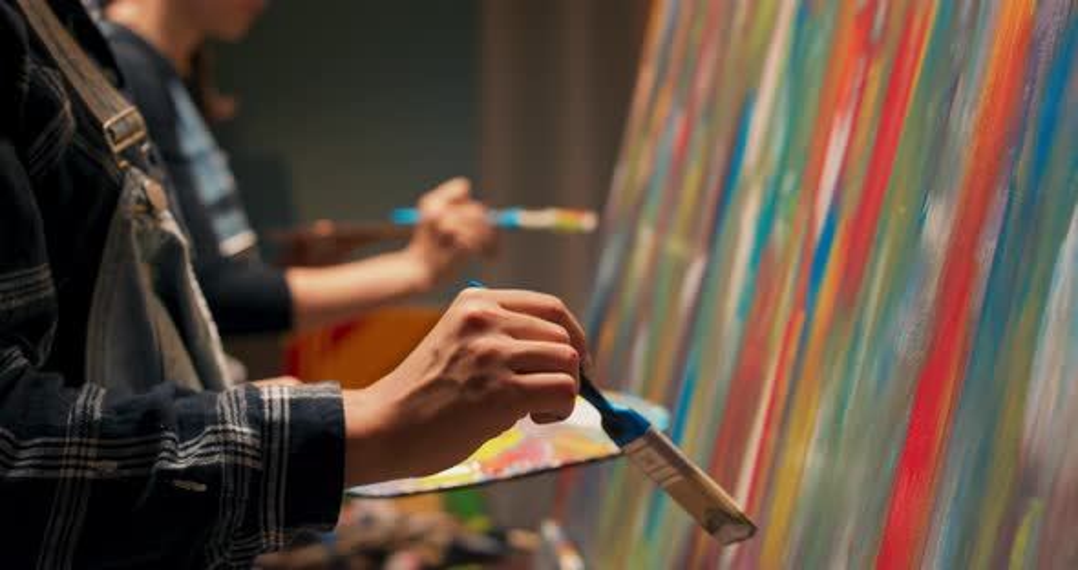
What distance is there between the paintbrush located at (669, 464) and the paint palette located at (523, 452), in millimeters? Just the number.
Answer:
217
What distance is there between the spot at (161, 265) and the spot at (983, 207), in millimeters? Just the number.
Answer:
542
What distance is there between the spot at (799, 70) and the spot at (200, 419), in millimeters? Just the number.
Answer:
474
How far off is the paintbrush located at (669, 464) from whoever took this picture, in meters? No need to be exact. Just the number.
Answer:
0.99
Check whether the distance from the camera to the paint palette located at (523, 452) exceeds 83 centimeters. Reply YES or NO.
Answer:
YES
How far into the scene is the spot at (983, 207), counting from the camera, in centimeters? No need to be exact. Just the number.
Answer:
91
